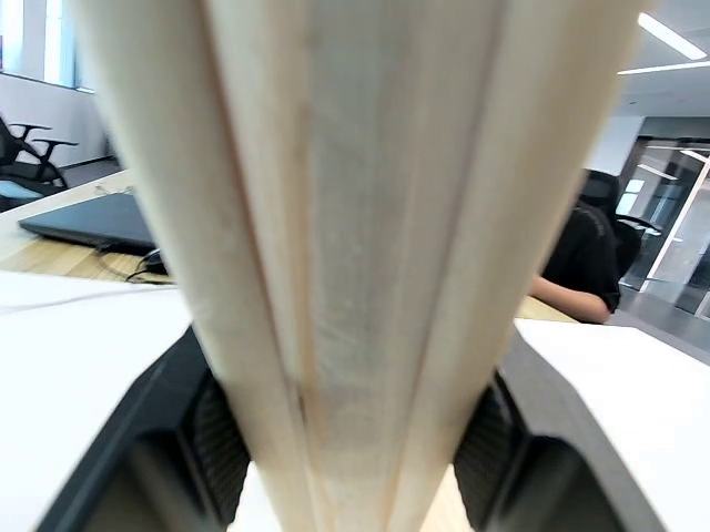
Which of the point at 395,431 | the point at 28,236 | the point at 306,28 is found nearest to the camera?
the point at 306,28

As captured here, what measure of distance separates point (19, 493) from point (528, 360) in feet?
0.92

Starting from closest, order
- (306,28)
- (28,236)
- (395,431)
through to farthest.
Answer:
(306,28)
(395,431)
(28,236)

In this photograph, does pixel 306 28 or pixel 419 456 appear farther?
pixel 419 456

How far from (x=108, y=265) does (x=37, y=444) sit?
338 millimetres

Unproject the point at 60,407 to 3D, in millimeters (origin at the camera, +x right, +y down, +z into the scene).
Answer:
(-217, 99, 250)

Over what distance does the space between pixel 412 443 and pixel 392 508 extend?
0.03 m

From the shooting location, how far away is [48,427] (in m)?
0.23

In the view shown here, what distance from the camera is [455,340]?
53mm

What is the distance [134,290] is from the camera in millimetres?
433

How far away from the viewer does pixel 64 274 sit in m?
0.44

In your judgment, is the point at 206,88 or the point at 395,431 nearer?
the point at 206,88

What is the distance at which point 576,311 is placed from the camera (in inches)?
34.60

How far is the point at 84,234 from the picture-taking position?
0.53 metres

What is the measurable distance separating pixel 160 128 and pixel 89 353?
36.0 cm

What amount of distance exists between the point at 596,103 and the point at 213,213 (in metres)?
0.05

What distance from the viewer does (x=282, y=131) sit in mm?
39

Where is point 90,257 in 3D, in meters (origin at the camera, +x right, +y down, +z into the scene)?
(-0.391, -0.025, 0.504)

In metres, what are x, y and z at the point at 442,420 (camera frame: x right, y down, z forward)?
(0.016, 0.027, 0.062)

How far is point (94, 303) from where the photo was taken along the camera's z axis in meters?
0.38

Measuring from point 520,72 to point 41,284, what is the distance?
0.52 m

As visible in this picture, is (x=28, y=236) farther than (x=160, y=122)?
Yes

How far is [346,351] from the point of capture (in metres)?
0.06
